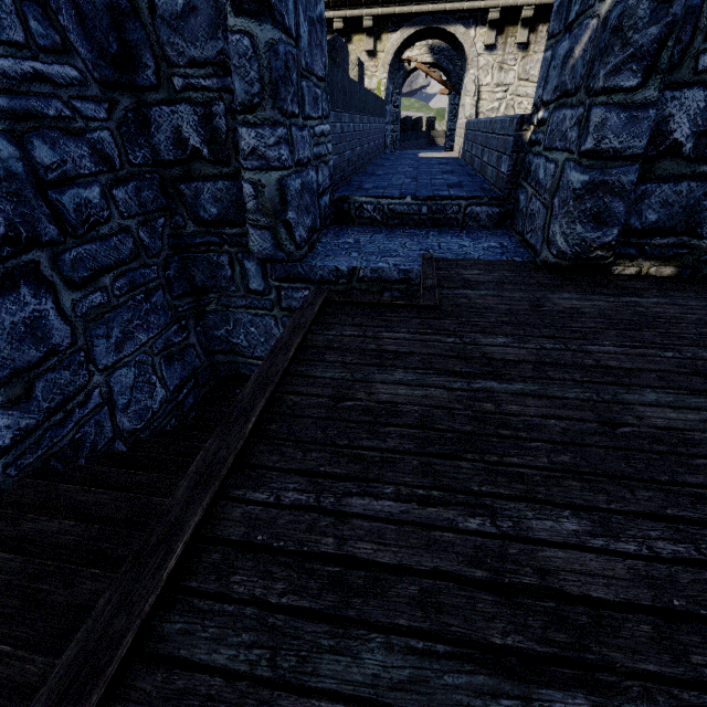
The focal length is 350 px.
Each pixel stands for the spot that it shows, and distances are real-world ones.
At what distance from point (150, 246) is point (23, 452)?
7.77 feet

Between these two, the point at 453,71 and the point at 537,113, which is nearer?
the point at 537,113

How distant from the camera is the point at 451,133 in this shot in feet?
64.5

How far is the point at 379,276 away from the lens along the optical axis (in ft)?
14.0

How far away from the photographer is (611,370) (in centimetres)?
234

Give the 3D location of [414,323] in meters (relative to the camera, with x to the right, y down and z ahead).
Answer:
(0.51, -0.25, 2.95)

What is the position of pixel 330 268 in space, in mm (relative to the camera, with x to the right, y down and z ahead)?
(-277, -1033, 4320)

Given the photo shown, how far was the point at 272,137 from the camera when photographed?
344 cm

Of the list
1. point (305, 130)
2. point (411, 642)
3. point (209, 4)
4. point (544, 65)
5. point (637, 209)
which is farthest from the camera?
point (544, 65)

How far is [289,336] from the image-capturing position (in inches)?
105

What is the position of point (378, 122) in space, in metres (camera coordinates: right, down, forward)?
(0.79, -7.33, 11.20)

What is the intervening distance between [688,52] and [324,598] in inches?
181

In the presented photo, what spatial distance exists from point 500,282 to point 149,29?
4.16 metres

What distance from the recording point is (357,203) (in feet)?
18.6

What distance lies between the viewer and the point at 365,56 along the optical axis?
1246 cm

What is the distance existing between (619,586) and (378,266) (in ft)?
11.7

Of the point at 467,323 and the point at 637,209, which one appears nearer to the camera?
the point at 467,323

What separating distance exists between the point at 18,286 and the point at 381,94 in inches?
548

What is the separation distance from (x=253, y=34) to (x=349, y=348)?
284cm

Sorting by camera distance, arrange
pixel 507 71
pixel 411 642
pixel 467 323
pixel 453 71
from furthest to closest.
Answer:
pixel 453 71, pixel 507 71, pixel 467 323, pixel 411 642

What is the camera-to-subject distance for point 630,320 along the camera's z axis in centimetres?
291

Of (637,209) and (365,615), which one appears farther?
(637,209)

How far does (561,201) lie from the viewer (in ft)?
11.7
